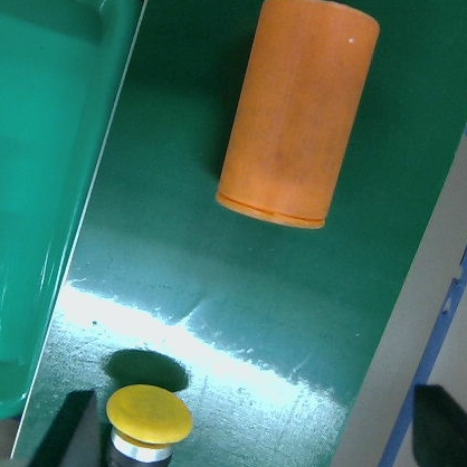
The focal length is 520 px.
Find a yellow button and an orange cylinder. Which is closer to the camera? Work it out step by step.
Yellow button: pixel (150, 413), depth ≈ 22.8 cm
Orange cylinder: pixel (314, 45), depth ≈ 17.8 cm
Compare the depths: 17.8 < 22.8
Answer: orange cylinder
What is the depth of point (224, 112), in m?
0.220
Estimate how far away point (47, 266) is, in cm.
29.7
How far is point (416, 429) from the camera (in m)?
0.144
